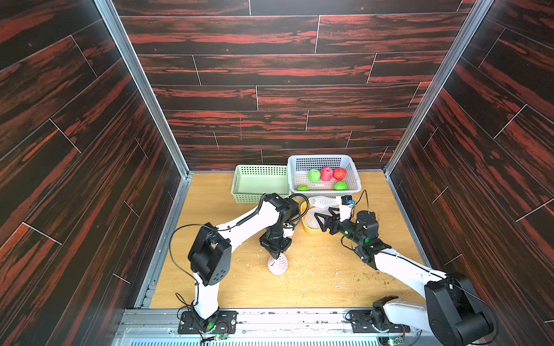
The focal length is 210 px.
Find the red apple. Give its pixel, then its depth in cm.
(339, 174), 112.4 cm
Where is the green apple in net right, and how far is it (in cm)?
(314, 175), 112.9 cm
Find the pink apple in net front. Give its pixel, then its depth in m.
(327, 173), 1.121 m
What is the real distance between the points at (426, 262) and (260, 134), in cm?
96.4
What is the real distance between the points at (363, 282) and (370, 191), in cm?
49.2
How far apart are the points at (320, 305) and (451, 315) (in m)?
0.461
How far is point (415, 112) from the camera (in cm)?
97.5
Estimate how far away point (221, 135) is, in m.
1.061
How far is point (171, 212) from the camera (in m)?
1.113
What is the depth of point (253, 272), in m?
0.867
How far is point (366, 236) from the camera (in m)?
0.661
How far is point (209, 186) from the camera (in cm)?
116.8
